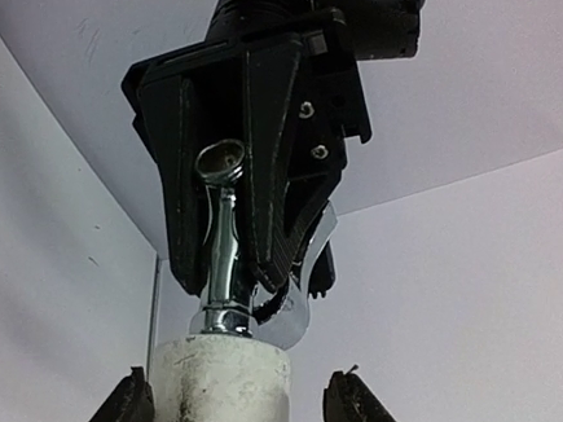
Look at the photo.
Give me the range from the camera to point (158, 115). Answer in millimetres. 155 millimetres
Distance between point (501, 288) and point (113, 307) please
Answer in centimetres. 63.9 centimetres
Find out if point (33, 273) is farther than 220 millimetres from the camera yes
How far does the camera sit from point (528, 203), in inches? 30.7 inches
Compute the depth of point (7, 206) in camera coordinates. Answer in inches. 18.6 inches
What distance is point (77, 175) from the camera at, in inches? 25.6 inches
